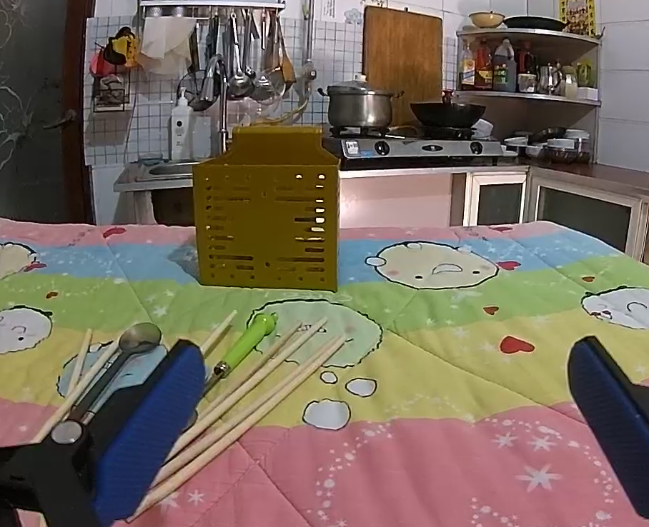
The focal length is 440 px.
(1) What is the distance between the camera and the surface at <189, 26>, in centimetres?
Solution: Depth: 143.7 centimetres.
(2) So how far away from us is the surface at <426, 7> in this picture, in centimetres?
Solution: The camera is 186.1 centimetres from the surface at <426, 7>.
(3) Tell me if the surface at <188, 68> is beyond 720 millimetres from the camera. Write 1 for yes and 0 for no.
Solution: 1
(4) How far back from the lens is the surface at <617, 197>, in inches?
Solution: 49.3 inches, roughly.
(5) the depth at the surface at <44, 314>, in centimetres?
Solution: The surface at <44, 314> sits about 37.2 centimetres away.
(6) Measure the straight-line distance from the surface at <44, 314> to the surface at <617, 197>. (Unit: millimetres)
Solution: Just about 1570 millimetres.
